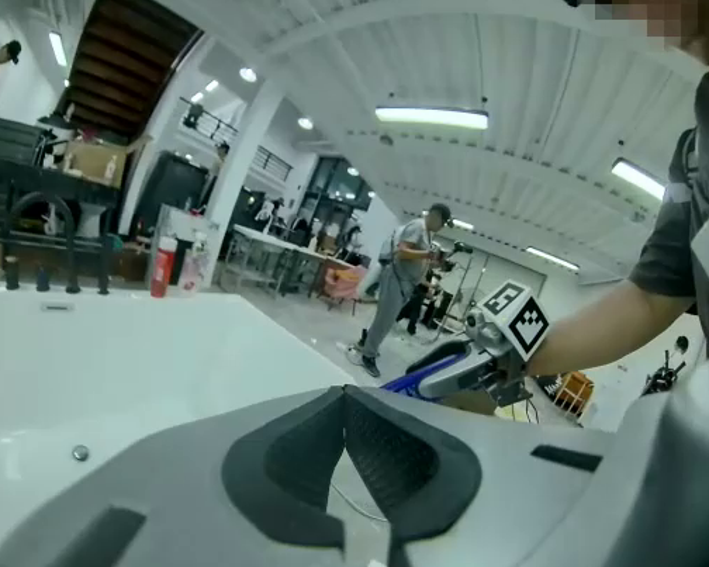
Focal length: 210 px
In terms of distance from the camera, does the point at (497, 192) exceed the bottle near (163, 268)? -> Yes.
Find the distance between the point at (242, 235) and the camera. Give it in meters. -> The camera is 2.506 meters from the point at (242, 235).
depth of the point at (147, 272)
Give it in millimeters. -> Around 1521 millimeters.
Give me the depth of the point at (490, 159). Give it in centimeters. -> About 236.0 centimeters.
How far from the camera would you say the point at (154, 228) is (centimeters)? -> That's 159.9 centimeters.
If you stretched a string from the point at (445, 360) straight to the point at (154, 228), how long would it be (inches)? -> About 102.4 inches apart.
